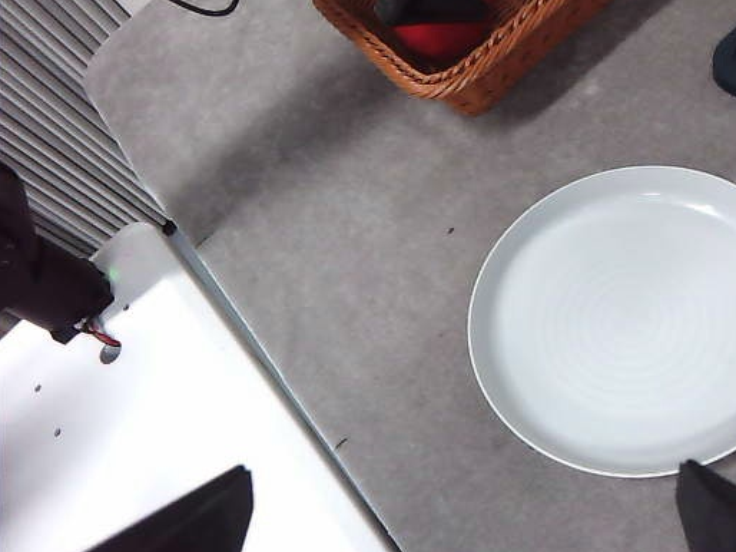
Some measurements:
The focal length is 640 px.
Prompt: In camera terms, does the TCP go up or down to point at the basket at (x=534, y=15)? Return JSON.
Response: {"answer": "up"}

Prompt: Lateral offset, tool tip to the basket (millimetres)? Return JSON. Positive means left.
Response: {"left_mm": -43}

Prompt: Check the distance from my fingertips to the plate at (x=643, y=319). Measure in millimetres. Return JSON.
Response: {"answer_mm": 266}

